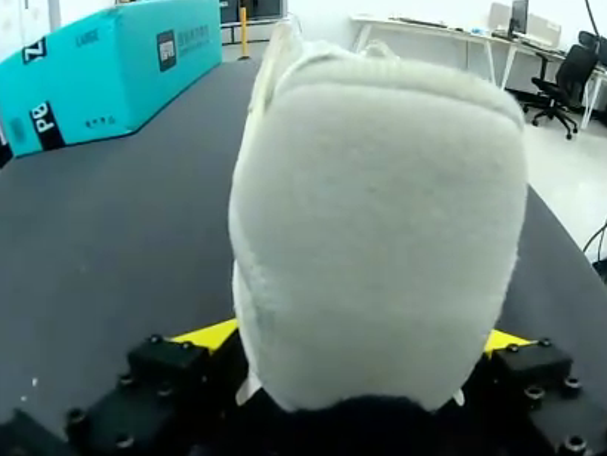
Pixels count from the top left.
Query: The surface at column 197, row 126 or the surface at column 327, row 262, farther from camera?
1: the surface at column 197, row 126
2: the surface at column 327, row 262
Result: 1
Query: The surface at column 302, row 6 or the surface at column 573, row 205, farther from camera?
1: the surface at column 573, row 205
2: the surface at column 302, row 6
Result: 2
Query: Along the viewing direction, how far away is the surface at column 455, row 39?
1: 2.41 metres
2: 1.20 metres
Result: 1
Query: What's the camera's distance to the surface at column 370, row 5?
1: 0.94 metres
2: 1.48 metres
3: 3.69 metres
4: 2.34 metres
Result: 4
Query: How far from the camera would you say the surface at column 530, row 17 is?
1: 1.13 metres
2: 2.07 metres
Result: 2
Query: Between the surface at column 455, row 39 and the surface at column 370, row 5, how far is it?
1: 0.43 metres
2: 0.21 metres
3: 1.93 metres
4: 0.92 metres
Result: 4
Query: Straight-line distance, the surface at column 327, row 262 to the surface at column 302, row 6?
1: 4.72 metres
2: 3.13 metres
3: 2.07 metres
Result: 2
